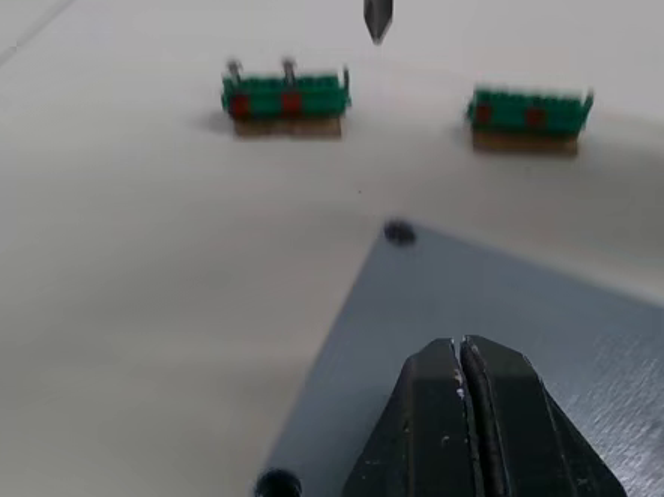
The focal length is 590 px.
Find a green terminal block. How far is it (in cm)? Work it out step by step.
Pixel: (510, 119)
Edges: (467, 118), (584, 123)
Apparent size = √((584 - 467)² + (123 - 118)²) = 117 px
Actual size ≈ 4.6 cm
Depth = focal length × actual size / apparent size = 590 × 4.6 / 117 = 23.2 cm
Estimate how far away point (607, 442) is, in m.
0.105
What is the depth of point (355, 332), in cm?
11.4
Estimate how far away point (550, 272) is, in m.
0.128
